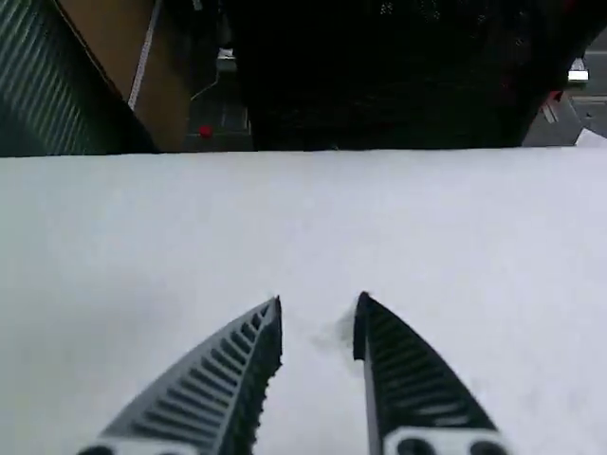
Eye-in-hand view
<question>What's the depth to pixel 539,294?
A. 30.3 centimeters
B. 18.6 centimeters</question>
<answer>A.</answer>
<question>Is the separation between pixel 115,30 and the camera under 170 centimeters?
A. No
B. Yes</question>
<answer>B.</answer>
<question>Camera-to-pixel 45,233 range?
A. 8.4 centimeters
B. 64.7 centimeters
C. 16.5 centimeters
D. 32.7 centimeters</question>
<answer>D.</answer>
